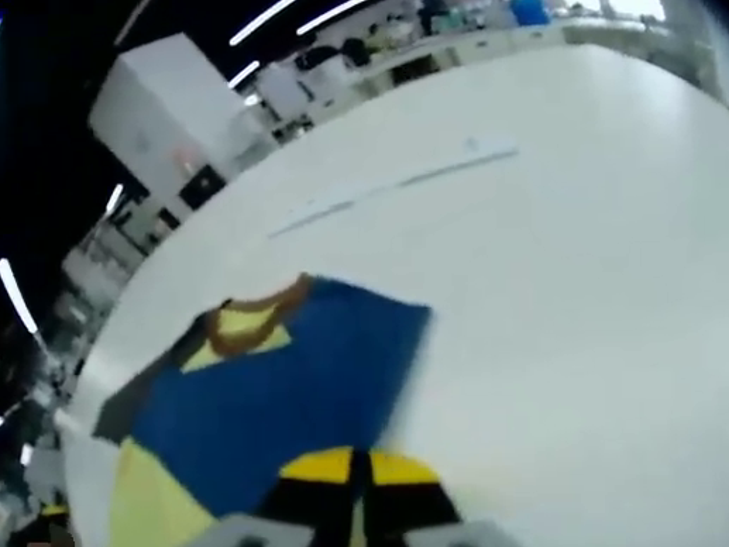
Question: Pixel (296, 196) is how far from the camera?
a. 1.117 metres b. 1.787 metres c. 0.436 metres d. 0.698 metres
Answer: c

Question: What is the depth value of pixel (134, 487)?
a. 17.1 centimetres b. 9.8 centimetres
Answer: a

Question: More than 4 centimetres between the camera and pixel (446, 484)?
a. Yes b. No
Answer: a

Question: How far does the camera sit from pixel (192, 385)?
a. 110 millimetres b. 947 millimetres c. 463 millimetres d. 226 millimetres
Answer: d

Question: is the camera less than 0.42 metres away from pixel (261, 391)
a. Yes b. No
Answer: a

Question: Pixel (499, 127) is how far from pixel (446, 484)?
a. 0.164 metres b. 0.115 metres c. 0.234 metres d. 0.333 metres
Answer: d

